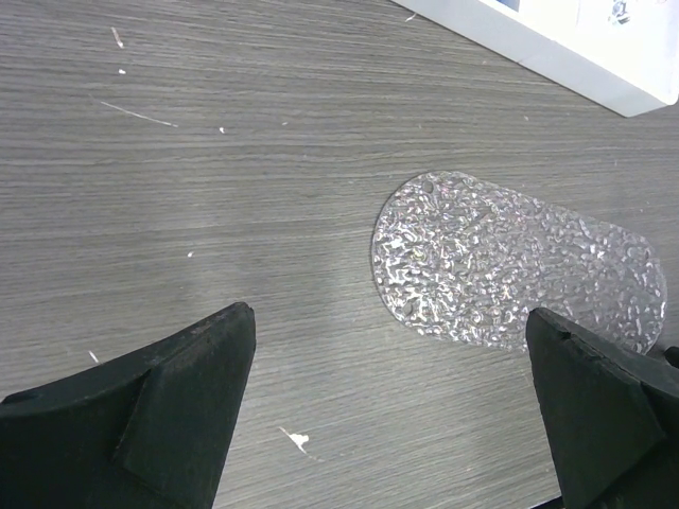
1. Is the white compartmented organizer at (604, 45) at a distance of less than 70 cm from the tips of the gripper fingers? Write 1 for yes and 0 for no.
1
